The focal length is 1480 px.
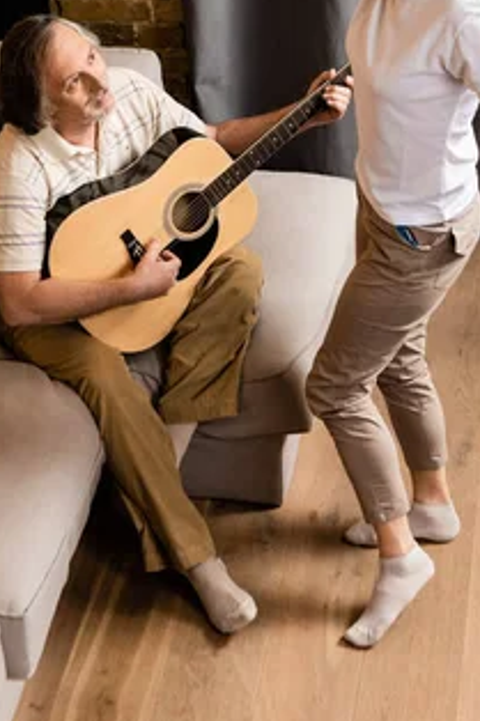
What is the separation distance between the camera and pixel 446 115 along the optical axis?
2.19 m

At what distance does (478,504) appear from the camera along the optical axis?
9.37 feet

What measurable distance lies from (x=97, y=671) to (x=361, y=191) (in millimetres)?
932

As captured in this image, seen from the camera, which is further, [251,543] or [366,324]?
[251,543]

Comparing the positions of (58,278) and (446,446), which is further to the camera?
(446,446)

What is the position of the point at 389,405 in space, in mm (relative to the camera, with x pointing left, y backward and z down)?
(-267, -2655, 80)

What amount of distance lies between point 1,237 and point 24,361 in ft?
0.85

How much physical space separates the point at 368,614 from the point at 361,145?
818 millimetres

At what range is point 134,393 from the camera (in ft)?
8.25

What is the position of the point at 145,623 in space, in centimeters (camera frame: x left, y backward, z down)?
(17, -264, 46)

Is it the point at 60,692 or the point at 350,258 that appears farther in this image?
the point at 350,258

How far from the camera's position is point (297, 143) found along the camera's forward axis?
12.0 feet

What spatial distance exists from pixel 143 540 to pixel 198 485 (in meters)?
0.31

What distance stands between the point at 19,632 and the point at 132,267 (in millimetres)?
679

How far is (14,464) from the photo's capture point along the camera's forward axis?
237 centimetres

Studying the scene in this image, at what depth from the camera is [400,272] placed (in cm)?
231

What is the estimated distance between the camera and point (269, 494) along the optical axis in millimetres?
2847

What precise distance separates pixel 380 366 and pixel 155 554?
52 centimetres

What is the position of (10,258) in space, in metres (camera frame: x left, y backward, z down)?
(0.38, -2.44, -0.17)

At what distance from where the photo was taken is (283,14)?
3492mm

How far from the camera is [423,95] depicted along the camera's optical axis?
215cm
